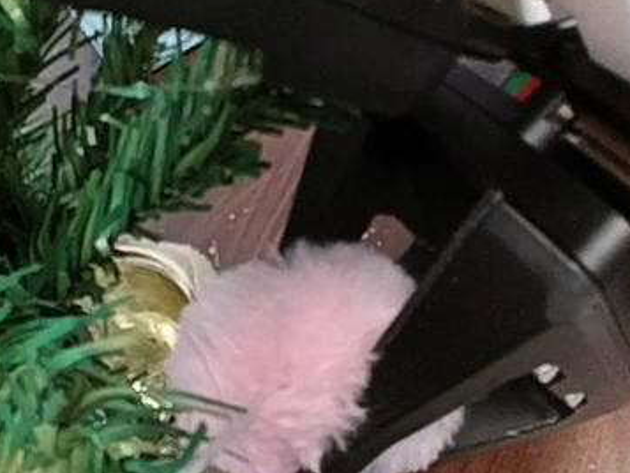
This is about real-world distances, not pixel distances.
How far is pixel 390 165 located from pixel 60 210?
0.075 meters

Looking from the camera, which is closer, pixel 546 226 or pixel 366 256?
pixel 546 226

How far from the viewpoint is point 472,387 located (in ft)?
0.285

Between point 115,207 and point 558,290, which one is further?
point 115,207

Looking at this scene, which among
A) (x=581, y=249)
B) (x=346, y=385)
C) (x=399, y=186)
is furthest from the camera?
(x=399, y=186)

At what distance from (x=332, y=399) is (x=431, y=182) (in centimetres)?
4.5

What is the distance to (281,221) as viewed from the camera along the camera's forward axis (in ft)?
0.932

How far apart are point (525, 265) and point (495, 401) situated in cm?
4.3

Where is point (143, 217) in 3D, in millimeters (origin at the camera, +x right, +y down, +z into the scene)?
(-34, -4, 115)

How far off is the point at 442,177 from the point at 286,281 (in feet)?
0.114

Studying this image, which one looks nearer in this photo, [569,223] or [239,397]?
[569,223]

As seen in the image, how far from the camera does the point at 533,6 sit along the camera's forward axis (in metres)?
0.094

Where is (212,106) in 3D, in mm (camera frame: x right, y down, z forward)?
(-18, -23, 103)

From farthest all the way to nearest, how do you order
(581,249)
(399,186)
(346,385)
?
(399,186)
(346,385)
(581,249)

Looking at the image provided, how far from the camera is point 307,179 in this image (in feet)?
0.406

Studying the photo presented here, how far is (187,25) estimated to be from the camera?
4.9cm

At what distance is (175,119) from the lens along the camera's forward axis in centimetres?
10.6

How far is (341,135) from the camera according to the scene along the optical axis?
0.386 feet

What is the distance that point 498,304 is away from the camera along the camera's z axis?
8.2cm

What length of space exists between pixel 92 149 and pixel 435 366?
85 mm

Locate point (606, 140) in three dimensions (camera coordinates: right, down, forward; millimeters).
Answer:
(45, -15, 83)

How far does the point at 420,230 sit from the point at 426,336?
0.105 ft

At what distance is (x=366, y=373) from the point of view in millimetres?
98
